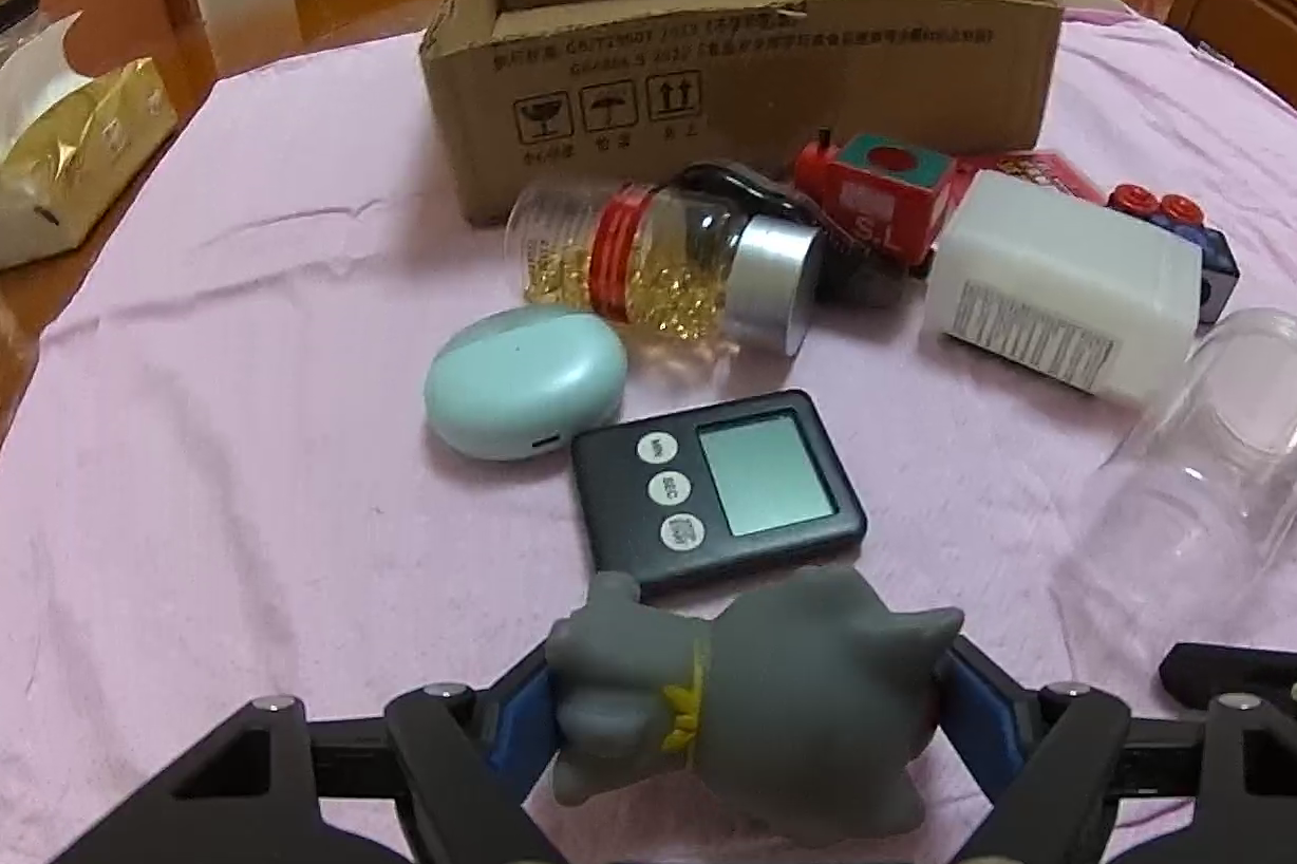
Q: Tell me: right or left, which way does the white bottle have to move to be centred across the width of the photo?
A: left
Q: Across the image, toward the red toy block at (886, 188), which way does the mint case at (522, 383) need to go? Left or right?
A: right
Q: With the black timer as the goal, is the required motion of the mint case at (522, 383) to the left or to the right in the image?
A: right
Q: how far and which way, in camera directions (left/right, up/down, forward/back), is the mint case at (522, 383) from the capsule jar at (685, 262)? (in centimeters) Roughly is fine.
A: left 4cm / down 4cm / back 1cm
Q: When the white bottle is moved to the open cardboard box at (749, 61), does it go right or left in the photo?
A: left
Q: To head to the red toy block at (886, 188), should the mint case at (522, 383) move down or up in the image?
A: up
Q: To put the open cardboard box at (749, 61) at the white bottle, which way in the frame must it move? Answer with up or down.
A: down
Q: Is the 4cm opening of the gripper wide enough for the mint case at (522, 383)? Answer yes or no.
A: no
